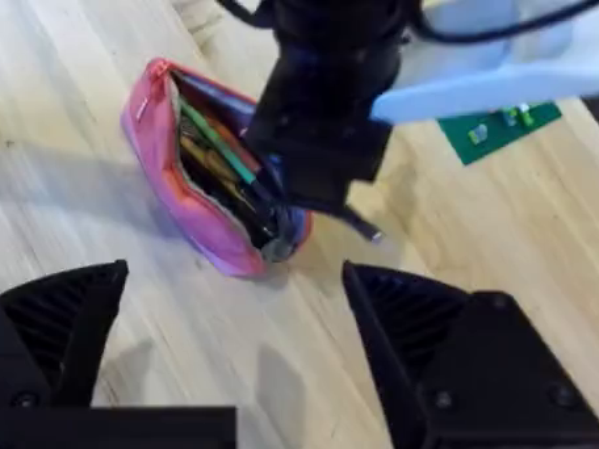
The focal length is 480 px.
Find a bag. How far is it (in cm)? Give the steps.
Pixel: (185, 116)
Endpoints: (159, 59), (266, 270)
Size in pixels = √((266 − 159)² + (270 − 59)²) = 237 px
Real size ≈ 20.5 cm
Depth = focal length × real size ÷ size in pixels = 480 × 20.5 ÷ 237 = 41.5 cm
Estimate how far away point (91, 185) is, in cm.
47.0
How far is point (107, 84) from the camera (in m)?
0.499
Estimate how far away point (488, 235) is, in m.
0.533
